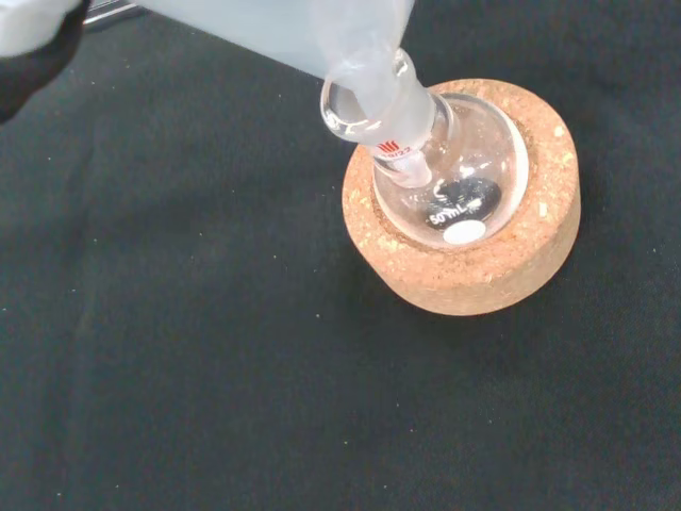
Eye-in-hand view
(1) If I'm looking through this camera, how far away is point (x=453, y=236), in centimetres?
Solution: 20.4 centimetres
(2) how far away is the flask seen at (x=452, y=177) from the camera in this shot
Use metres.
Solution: 0.197 metres
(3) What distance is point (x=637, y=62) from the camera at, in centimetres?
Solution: 23.8 centimetres
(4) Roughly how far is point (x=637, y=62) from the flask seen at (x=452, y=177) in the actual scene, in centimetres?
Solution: 9.6 centimetres
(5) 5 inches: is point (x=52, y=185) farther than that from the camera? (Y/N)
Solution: Y
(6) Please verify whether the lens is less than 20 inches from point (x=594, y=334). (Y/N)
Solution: Y
